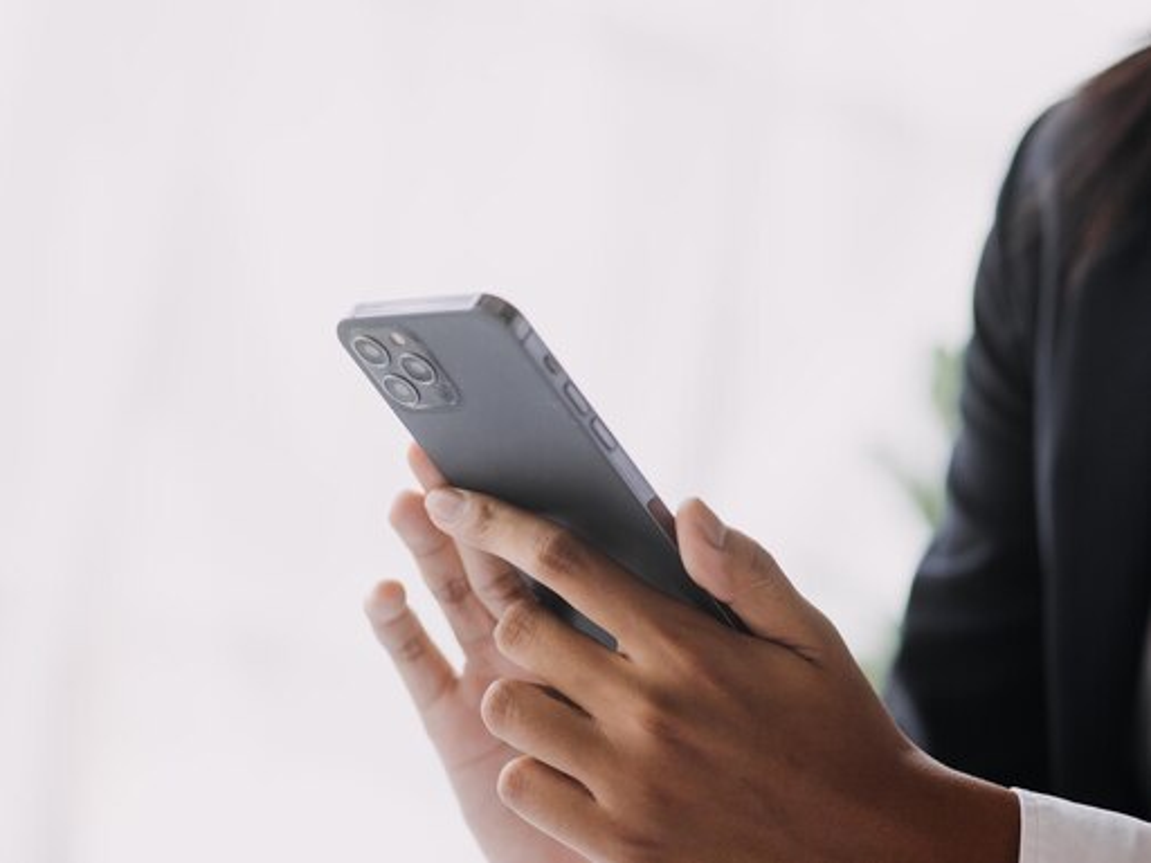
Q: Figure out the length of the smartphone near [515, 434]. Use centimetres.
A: 13.7 cm or so.
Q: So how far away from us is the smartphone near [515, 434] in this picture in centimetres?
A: Roughly 70.0 cm.
